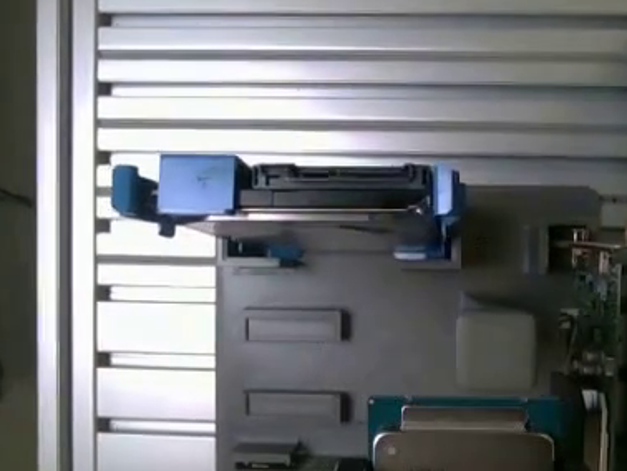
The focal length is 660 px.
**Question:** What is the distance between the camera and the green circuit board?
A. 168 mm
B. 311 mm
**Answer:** B

